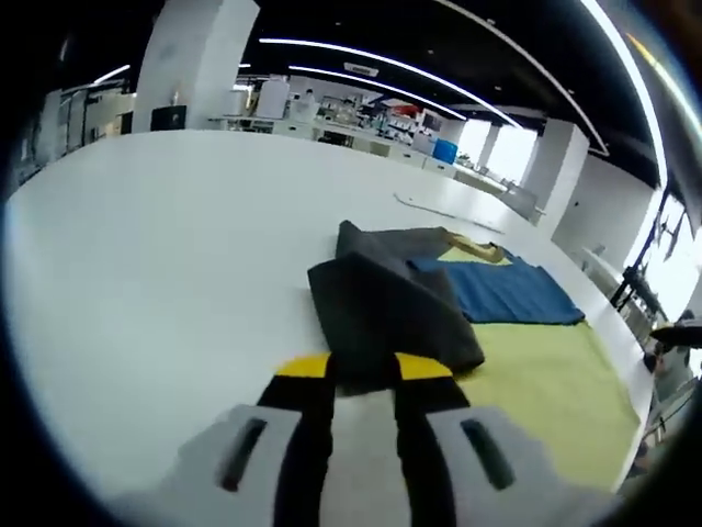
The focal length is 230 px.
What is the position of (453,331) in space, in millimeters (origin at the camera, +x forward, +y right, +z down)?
(139, 61, 47)

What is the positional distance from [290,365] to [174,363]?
74mm

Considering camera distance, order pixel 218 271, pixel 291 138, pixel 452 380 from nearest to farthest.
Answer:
pixel 452 380, pixel 218 271, pixel 291 138

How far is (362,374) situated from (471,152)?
734.4cm

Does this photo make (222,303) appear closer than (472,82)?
Yes

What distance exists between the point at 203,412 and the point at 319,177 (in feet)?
1.388

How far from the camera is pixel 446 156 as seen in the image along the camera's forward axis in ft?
7.812

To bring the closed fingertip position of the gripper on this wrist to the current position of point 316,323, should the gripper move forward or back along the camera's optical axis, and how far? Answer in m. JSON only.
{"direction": "forward", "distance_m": 0.025}

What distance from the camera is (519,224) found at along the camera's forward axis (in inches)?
26.90

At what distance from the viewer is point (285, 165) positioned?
1.477 feet

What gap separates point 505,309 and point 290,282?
214mm

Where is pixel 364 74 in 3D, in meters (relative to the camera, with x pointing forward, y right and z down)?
(5.035, 0.114, -5.195)

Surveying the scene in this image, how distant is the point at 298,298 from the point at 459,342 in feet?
0.380

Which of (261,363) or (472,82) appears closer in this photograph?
(261,363)

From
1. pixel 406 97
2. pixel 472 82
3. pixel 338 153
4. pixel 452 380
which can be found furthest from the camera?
pixel 406 97

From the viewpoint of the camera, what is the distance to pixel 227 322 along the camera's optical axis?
0.126m

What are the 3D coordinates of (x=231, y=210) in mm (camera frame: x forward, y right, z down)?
(241, -152, -57)

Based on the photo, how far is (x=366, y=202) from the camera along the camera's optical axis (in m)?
0.371

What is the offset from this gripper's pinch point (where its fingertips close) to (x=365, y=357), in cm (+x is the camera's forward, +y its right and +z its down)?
(-0.2, 0.5, 0.5)

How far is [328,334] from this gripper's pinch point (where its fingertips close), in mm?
20

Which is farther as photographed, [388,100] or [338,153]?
[388,100]

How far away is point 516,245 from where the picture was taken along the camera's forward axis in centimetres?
44.6

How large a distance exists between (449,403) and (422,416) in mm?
13

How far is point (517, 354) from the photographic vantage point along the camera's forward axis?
0.529 ft

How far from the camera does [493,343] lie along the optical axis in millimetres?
168

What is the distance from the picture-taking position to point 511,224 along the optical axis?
2.045 feet

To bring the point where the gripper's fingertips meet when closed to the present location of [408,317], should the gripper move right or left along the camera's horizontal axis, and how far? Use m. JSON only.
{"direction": "right", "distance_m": 0.032}
